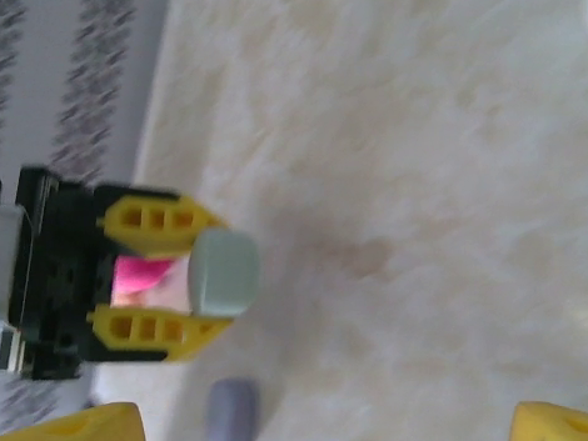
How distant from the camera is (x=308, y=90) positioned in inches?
15.61

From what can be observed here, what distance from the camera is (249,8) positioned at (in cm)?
51.4

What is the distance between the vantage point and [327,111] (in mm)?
370

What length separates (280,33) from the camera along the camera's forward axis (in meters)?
0.45

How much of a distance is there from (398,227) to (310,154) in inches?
4.52

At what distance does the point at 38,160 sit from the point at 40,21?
0.19 m

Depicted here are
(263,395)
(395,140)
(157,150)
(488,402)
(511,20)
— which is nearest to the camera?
(488,402)

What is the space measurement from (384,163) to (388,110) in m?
0.04

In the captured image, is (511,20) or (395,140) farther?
(395,140)

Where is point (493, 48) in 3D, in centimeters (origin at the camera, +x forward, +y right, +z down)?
(25.7, 10.6, -9.1)

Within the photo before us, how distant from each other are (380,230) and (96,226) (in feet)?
0.52

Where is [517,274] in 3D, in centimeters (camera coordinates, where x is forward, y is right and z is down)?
(22.3, 10.5, 2.5)

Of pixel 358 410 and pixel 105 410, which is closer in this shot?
pixel 105 410

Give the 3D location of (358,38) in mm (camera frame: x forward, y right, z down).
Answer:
(355, 46, -130)

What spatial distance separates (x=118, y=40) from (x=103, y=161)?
182 mm

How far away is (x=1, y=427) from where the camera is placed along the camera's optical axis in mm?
706

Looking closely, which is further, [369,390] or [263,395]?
[263,395]

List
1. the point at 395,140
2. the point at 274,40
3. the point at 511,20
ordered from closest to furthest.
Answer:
the point at 511,20
the point at 395,140
the point at 274,40

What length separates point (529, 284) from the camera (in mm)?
217

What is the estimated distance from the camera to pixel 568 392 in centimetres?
19.4

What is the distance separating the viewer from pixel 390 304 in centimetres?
28.4

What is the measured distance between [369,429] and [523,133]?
0.18 m

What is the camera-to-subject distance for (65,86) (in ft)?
2.38
